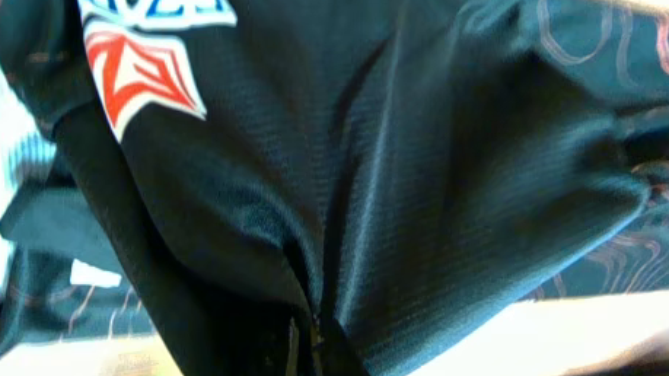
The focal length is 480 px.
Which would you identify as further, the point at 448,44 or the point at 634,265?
the point at 634,265

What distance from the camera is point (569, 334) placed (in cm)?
45.6

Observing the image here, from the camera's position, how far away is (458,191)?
0.210m

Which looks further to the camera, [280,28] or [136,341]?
[136,341]

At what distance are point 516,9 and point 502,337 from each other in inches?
11.52

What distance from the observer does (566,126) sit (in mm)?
236

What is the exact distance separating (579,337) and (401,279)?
0.373m

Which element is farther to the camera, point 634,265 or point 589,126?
point 634,265

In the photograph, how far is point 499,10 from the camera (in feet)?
0.704

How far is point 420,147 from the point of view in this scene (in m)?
0.205

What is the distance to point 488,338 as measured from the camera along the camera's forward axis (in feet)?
1.344

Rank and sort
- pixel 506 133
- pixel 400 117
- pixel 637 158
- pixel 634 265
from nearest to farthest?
pixel 400 117 → pixel 506 133 → pixel 637 158 → pixel 634 265

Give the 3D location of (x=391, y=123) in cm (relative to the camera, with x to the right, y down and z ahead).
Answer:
(2.3, -2.7, 19.5)

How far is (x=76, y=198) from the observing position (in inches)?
7.31

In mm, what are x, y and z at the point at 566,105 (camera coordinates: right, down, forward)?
(115, -41, 239)

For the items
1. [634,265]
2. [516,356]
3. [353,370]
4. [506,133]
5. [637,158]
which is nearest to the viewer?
[353,370]

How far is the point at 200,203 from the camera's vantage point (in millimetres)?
125

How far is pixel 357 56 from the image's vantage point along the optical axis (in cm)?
19.1

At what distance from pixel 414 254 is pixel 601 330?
0.379m

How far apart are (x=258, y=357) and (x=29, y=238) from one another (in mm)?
168

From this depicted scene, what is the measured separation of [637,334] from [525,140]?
398mm

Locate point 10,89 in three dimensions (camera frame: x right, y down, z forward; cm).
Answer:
(-11.3, -3.4, 15.6)

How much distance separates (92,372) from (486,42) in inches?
11.22
